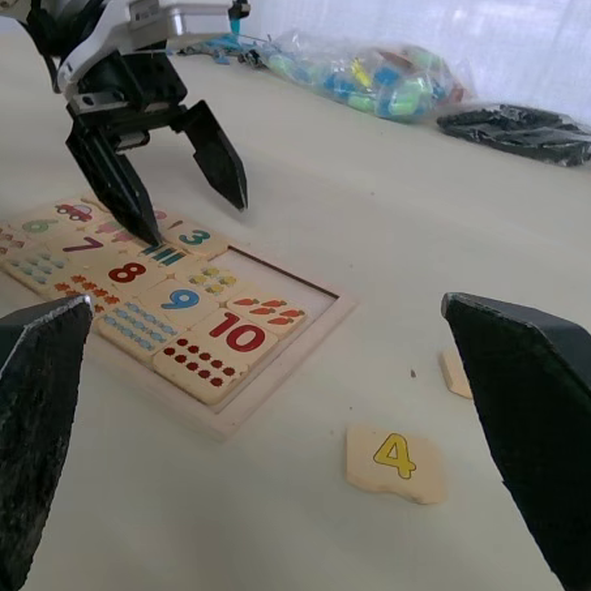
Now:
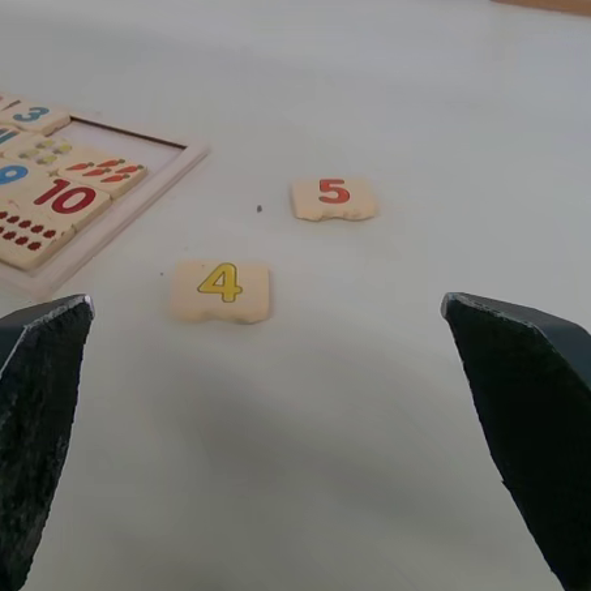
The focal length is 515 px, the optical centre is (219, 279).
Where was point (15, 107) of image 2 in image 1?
[179, 227]
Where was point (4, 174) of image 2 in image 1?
[178, 297]
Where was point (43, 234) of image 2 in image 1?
[223, 370]
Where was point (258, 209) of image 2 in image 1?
[412, 375]
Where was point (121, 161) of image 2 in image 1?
[283, 302]
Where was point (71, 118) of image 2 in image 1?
[228, 246]
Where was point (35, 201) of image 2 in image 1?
[211, 333]
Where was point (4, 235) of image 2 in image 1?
[187, 365]
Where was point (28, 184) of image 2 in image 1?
[201, 313]
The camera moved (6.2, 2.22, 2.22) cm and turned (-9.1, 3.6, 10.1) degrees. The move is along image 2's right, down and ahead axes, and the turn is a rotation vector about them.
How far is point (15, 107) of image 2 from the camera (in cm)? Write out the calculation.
Match in image 1: (179, 227)
Lens distortion: small
Without the rotation = (179, 227) rotated by (9.1, -3.6, -10.1) degrees = (129, 153)
Parallax in x = 129 - 15 = 114 px
Pixels from centre = 129 - 219 = -90 px
Depth = (focal length · move right - pixels from centre · move ahead) / parallax = (515 · 6.2 - (-90) · 2.22) / 114 = (3193 - (-199.8)) / 114 = 3392.8 / 114 = 29.8 cm
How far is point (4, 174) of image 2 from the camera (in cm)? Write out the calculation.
Match in image 1: (178, 297)
Lens distortion: small
Without the rotation = (178, 297) rotated by (9.1, -3.6, -10.1) degrees = (142, 225)
Parallax in x = 142 - 4 = 138 px
Pixels from centre = 142 - 219 = -77 px
Depth = (focal length · move right - pixels from centre · move ahead) / parallax = (515 · 6.2 - (-77) · 2.22) / 138 = (3193 - (-170.94)) / 138 = 3363.94 / 138 = 24.4 cm
